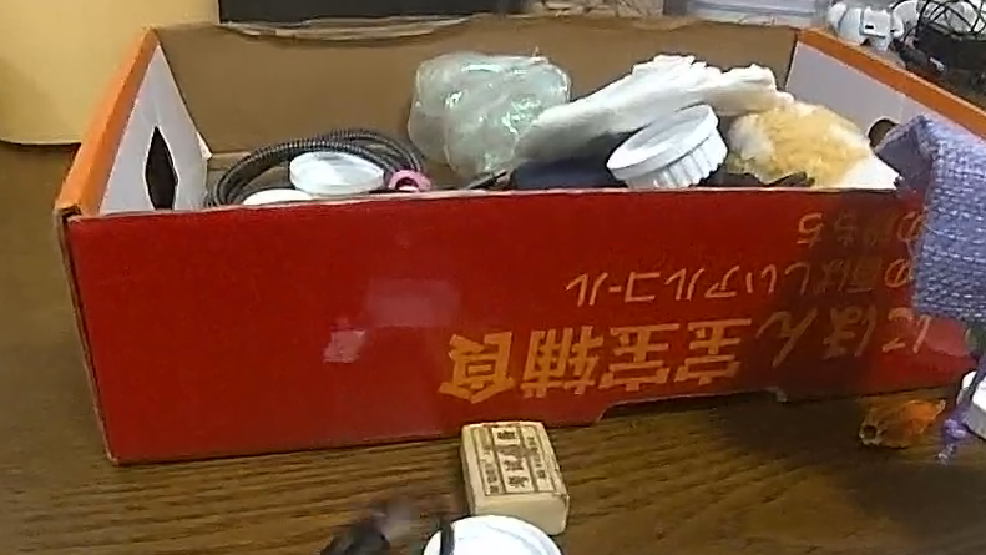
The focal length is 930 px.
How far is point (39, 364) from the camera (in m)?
0.285
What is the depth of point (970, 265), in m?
0.163
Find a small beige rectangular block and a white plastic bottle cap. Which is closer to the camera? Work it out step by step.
Small beige rectangular block: at (511, 470), depth: about 21.9 cm
White plastic bottle cap: at (678, 150), depth: about 28.6 cm
Depths: 21.9 < 28.6
Answer: small beige rectangular block
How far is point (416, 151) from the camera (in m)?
0.415
